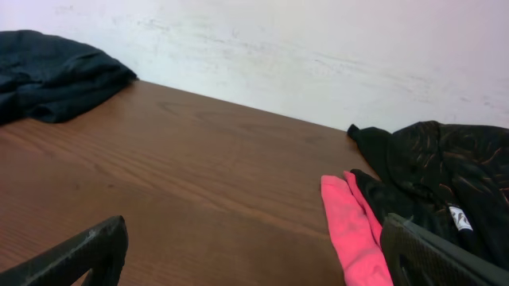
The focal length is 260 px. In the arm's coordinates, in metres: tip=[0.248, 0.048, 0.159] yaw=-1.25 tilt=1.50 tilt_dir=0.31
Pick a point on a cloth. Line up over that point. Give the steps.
Cloth: at (358, 249)
Where the gripper would land: below the image
Error right in the image: about 0.146 m
Error up in the image: about 0.139 m
Image right, in the arm's axes = (cos(yaw), sin(yaw)) = (cos(-1.25), sin(-1.25)) = (0.315, -0.949)
Image up, in the arm's axes = (-sin(yaw), cos(yaw)) = (0.949, 0.315)
Move = error right * image right + error up * image up = 0.146 * (0.315, -0.949) + 0.139 * (0.949, 0.315) = (0.178, -0.095) m
Goal = tip + move = (0.248, 0.048) + (0.178, -0.095) = (0.426, -0.047) m
Distance to move = sqrt(0.178^2 + (-0.095)^2) = 0.202 m
Lined up to begin with (within 0.02 m)? 0.202 >= 0.02, so no
